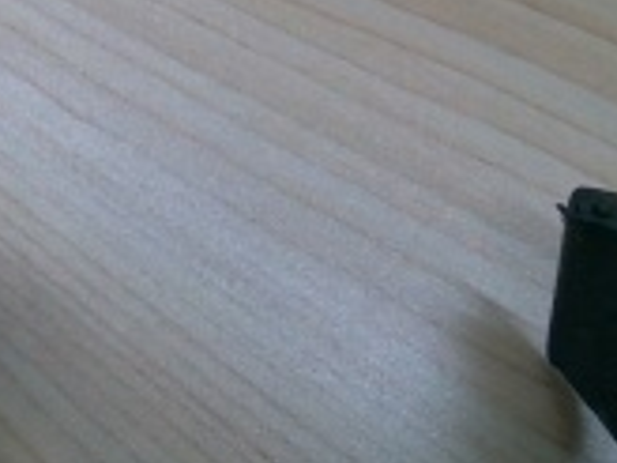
Operator: what depth is the point at (144,114) at
(in cm) Roughly is fine.
Robot: Approximately 12 centimeters.
Operator: Please tell me the depth of the point at (494,28) as seen from the camera. (in cm) Roughly is fine.
Robot: Approximately 14 centimeters.
Operator: How far off is the point at (148,31) from the point at (325,47) (cm)? Roughly is fine.
Robot: Approximately 3 centimeters.
